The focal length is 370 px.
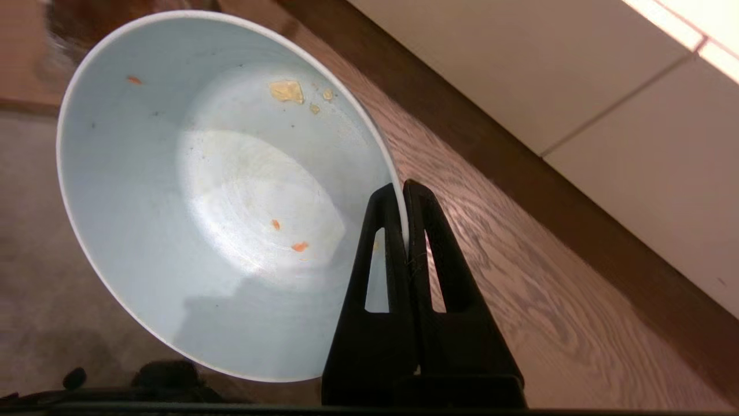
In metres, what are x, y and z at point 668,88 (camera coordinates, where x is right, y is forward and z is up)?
(0.284, 0.355, 0.113)

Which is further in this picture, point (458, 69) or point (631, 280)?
point (631, 280)

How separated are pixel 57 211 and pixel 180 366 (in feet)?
1.25

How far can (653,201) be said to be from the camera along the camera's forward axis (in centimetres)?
49.1

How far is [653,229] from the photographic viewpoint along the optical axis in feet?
1.76

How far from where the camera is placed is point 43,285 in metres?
0.68

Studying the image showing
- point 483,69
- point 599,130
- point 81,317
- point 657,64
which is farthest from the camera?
point 81,317

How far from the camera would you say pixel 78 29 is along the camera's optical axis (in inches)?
18.92

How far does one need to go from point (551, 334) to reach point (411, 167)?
0.39 metres

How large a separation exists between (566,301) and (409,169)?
14.68 inches

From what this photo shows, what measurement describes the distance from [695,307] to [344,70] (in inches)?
31.16

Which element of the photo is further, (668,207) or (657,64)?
(668,207)

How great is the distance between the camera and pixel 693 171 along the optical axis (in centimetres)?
40.8

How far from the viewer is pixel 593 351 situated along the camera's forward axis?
2.160 feet

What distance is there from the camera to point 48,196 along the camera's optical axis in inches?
27.86

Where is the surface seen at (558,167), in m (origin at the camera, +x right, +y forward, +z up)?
(0.296, 0.591, 0.063)

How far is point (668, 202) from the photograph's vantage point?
0.47 metres
